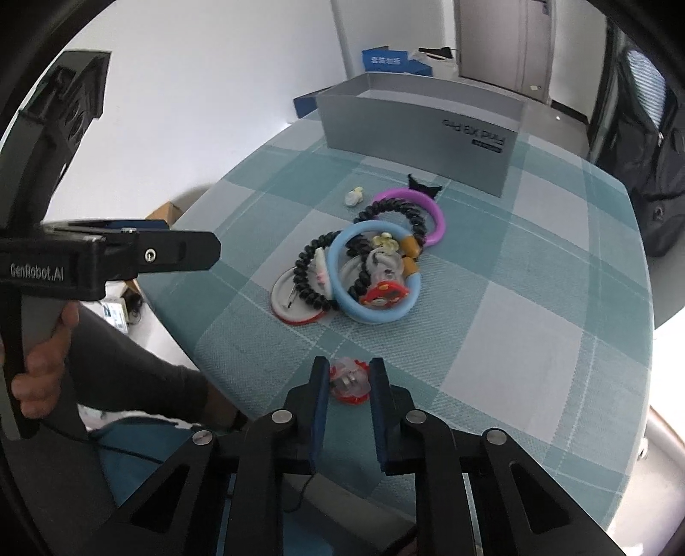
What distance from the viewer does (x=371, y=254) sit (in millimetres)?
140

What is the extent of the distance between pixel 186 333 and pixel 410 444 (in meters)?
0.17

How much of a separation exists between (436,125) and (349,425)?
0.21m

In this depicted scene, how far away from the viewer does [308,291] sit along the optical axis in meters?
0.15

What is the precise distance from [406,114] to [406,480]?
24.0cm

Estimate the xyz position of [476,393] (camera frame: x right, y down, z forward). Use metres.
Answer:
(0.065, 0.050, 0.118)

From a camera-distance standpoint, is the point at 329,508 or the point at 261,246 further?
the point at 329,508

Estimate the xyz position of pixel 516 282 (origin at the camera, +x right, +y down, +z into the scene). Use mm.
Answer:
(105, -9, 144)

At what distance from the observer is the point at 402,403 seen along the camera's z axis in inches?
3.42

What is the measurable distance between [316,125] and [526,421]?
0.36m

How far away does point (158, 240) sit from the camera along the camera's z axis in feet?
0.28

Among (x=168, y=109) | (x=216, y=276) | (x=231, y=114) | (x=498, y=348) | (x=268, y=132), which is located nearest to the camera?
(x=498, y=348)

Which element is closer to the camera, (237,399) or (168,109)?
(237,399)

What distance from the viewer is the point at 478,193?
18.6 cm

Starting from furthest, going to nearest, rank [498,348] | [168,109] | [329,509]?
[168,109], [329,509], [498,348]

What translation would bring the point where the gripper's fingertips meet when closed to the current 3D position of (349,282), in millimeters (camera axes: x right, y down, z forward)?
(-1, -45, 24)

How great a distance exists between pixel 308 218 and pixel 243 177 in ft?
0.38

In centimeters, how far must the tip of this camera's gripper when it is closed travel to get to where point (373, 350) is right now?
1.7

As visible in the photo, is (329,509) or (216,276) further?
(329,509)

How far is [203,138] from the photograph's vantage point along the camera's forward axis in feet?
2.34

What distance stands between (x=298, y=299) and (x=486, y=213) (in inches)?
5.95

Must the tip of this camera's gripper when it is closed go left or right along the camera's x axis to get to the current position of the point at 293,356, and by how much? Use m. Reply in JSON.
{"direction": "left", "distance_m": 0.033}

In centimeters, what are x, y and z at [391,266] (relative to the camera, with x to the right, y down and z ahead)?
(2.2, -1.7, 14.2)

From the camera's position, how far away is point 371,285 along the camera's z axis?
0.435ft

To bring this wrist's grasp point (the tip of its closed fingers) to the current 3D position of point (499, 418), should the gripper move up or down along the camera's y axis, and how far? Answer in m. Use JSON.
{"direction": "down", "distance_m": 0.025}

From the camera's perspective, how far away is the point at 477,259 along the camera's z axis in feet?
0.51

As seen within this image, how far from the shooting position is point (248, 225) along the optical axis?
20.5cm
